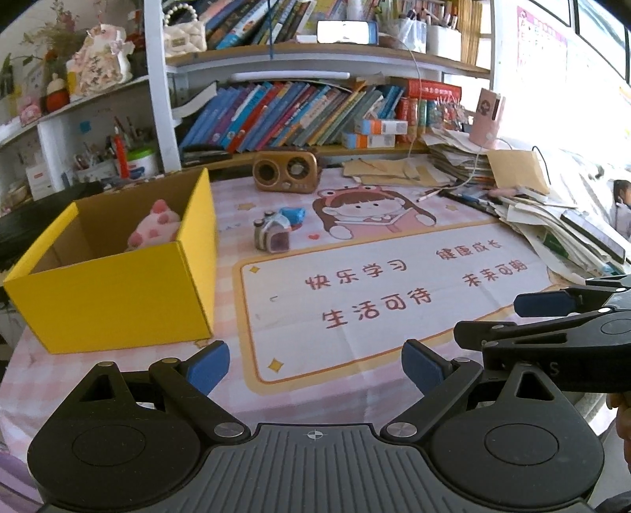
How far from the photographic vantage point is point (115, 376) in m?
0.074

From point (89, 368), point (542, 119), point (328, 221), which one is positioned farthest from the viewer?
point (542, 119)

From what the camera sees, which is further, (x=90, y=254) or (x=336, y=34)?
(x=336, y=34)

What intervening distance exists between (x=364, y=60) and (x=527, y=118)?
36.21 inches

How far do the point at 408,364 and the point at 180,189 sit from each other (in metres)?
0.381

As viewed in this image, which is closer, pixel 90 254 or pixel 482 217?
pixel 90 254

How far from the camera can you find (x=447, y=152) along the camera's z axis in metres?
0.647

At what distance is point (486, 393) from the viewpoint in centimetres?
8.0

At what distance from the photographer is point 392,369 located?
0.255 m

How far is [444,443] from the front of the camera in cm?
5.2

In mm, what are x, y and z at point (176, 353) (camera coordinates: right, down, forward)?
(-143, 82, 268)

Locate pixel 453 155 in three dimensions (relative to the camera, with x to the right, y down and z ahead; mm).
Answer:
(337, -287, 629)

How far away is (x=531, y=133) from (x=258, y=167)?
1.299 m

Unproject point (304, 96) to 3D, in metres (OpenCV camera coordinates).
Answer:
(-0.033, -0.461, 0.672)

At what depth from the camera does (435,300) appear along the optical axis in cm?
32.7

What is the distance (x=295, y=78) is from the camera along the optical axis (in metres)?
0.639

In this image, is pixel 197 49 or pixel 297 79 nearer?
pixel 197 49

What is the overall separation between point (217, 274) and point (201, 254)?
79mm

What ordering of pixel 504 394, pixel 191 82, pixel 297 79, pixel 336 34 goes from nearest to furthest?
1. pixel 504 394
2. pixel 336 34
3. pixel 297 79
4. pixel 191 82

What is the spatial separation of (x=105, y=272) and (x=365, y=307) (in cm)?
26.7

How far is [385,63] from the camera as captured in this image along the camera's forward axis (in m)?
0.736

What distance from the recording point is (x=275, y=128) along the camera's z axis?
707mm

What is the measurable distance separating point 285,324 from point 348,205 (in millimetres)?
303
